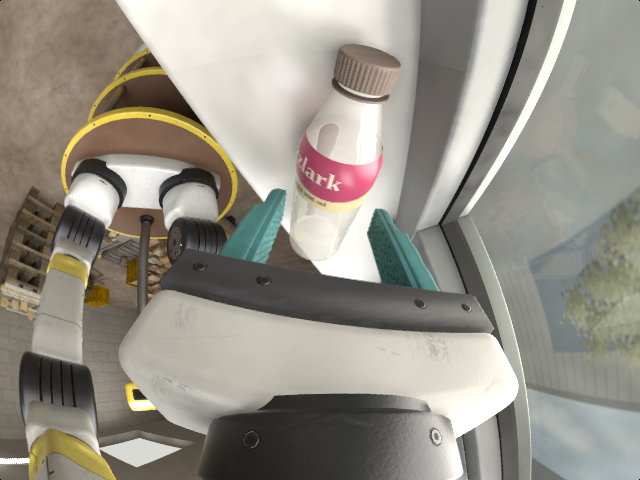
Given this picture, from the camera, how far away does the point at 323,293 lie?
69mm

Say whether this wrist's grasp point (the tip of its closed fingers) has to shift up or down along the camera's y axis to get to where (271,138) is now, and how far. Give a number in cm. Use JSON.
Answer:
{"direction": "up", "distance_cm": 5.1}

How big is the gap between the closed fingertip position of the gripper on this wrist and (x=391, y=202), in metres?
0.134

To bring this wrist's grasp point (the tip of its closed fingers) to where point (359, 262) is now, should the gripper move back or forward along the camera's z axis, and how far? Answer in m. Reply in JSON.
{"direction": "forward", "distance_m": 0.309}

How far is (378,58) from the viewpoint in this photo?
87mm

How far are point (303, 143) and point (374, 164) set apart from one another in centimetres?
4.4

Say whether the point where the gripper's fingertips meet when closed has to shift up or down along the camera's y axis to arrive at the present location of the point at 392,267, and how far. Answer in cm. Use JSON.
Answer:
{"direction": "down", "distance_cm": 3.6}

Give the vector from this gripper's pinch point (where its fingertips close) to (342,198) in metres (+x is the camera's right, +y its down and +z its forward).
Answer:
(0.008, -0.005, -0.035)

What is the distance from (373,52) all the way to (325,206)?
10.0cm

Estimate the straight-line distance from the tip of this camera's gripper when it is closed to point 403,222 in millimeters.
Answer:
147

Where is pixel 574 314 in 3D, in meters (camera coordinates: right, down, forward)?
(2.134, 0.625, 1.128)

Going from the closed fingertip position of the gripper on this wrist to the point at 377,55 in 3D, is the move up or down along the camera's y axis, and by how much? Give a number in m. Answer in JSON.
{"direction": "up", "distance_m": 0.067}

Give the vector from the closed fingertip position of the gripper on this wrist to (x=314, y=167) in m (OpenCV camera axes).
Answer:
(-0.010, -0.021, -0.050)

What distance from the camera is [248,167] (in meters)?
0.178

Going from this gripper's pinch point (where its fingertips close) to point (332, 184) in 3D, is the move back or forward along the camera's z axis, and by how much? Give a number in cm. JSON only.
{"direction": "back", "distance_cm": 4.6}

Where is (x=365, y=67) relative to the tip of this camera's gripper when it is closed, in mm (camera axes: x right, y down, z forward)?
(13, -53, -101)

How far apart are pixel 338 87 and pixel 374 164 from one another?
5.1 cm

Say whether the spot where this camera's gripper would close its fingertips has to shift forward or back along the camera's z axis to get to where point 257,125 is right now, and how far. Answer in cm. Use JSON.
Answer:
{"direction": "back", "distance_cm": 4.1}

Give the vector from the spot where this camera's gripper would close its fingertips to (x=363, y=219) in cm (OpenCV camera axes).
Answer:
(5.1, -0.6, 12.8)

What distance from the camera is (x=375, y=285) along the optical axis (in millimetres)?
77
